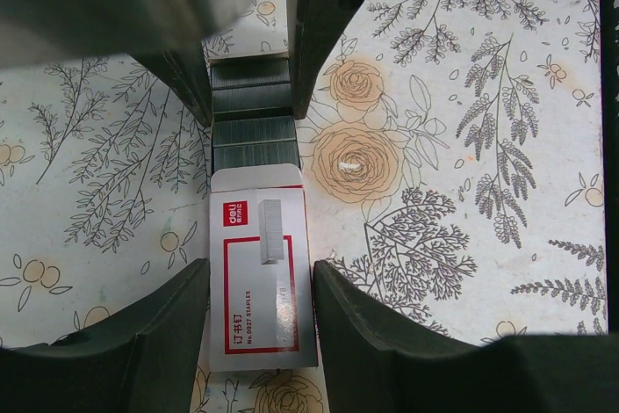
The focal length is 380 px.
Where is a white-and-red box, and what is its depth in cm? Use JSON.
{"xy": [262, 338], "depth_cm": 13.3}
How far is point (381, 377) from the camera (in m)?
0.062
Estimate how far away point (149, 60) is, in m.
0.119
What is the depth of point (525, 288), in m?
0.150
